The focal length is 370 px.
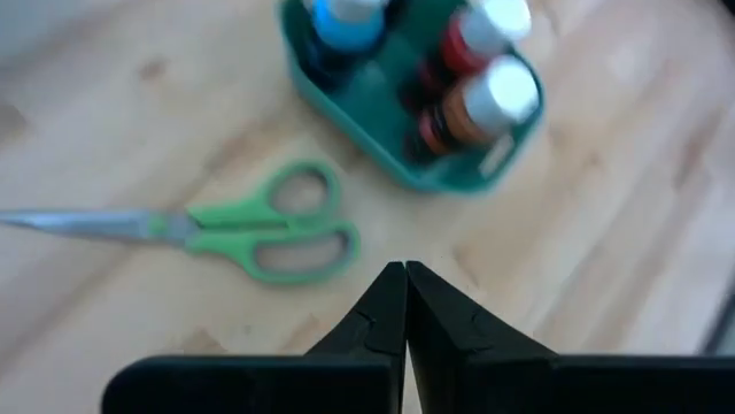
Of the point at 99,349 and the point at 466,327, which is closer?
the point at 466,327

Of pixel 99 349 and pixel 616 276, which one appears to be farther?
pixel 616 276

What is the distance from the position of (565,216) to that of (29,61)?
0.369 m

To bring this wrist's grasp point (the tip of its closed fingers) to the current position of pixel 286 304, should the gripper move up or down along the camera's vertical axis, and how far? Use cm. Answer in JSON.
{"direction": "down", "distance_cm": 3.8}

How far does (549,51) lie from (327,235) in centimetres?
24.8

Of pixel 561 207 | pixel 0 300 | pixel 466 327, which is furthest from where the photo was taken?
pixel 561 207

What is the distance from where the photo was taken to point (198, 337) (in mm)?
211

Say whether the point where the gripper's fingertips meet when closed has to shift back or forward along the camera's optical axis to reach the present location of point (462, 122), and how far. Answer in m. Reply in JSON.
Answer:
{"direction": "forward", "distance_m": 0.084}

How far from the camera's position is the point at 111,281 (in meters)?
0.203

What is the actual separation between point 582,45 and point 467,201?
0.627ft

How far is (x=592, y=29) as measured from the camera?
0.334 m

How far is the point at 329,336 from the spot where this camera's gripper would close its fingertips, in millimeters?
49

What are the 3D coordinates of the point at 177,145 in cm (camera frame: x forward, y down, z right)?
(22.1, -3.9, -11.6)

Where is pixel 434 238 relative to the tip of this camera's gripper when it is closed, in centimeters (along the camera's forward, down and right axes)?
(15.2, 0.1, 3.5)

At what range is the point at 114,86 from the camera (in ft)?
0.708

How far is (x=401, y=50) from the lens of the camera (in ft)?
0.878

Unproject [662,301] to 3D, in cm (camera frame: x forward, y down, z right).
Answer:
(31.4, 7.8, 24.9)

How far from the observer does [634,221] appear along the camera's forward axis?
318 mm

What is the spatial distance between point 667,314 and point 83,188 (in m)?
0.441

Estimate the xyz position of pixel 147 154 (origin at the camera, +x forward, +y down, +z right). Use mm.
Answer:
(216, -33, -131)

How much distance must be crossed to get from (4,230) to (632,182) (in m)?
0.442

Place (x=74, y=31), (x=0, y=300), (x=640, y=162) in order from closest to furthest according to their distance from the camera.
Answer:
(x=0, y=300) < (x=74, y=31) < (x=640, y=162)

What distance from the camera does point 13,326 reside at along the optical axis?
188 mm

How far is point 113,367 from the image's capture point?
19.8 cm

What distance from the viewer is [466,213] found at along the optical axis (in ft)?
0.890

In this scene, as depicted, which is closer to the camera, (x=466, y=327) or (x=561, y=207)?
(x=466, y=327)

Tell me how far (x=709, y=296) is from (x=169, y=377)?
44.4 cm
